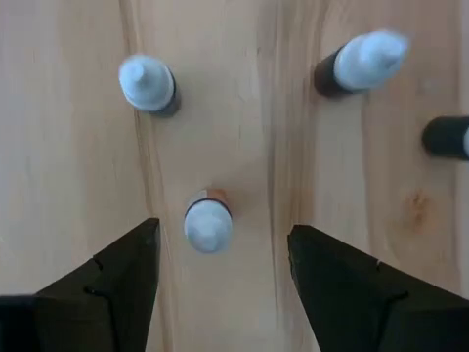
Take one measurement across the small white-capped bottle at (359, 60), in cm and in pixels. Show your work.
Real size ≈ 1.8 cm
Opposite edges: (347, 43), (377, 86)
Size in pixels = √((377 − 347)² + (86 − 43)²) = 52 px
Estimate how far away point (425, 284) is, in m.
0.065
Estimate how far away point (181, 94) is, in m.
0.141
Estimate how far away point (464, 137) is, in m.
0.118
